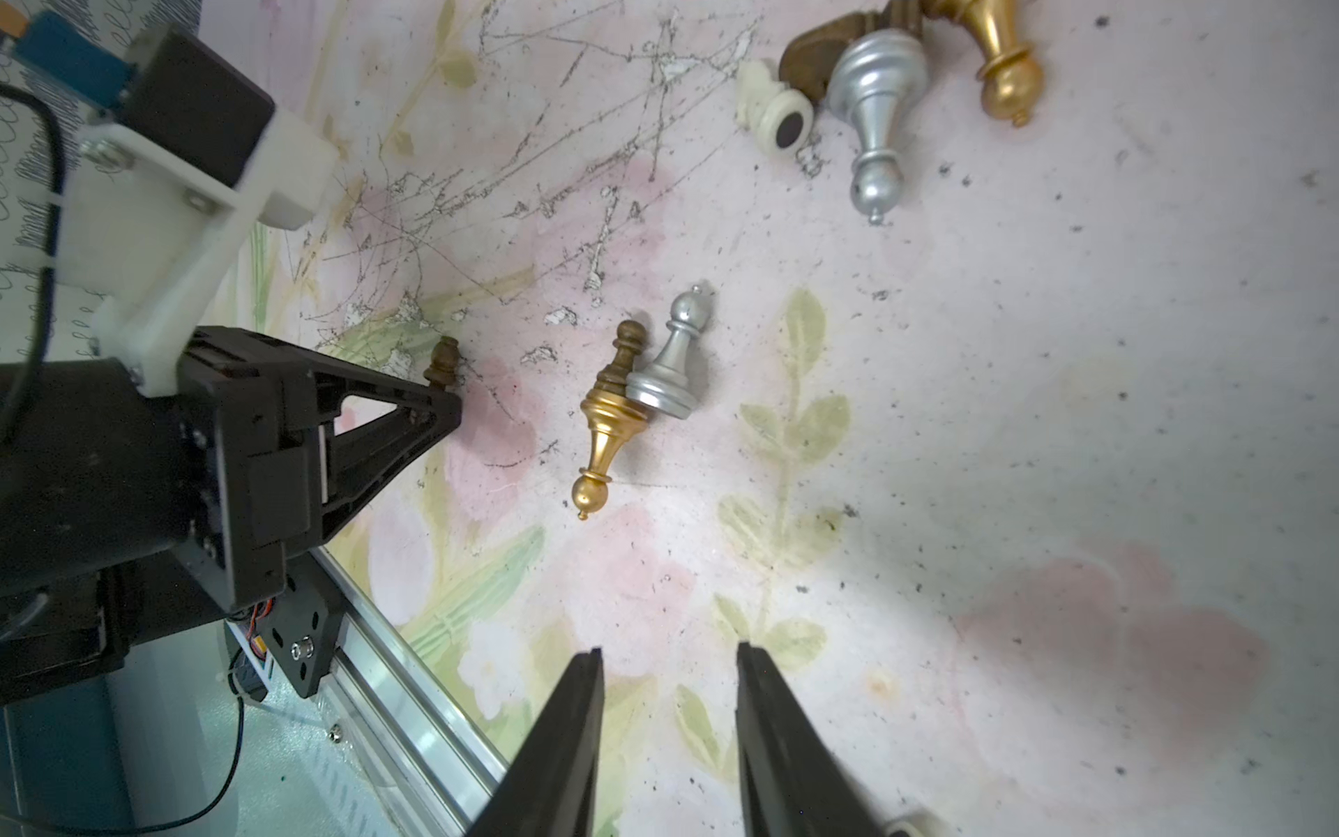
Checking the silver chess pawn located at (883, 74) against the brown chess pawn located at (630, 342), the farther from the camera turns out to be the brown chess pawn.
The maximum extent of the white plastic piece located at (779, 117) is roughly 3.2 cm.
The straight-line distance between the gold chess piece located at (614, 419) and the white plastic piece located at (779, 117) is 10.0 cm.
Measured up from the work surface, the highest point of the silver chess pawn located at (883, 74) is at 2.3 cm.
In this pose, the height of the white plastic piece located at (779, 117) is 1.8 cm.
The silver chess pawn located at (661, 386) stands 2.4 cm high.
